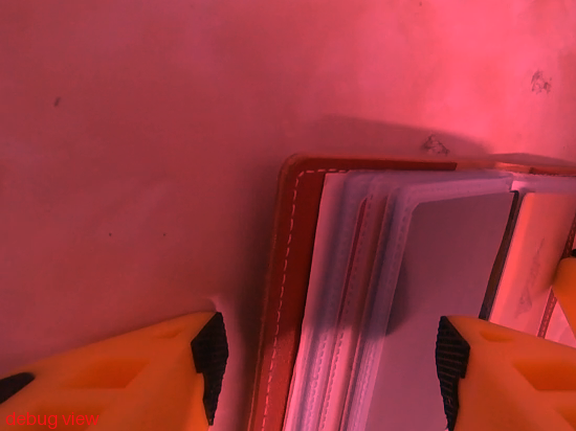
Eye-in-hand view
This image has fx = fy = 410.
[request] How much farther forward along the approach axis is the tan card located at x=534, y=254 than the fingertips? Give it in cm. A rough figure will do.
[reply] 6cm.
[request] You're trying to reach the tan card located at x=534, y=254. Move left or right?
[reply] Right.
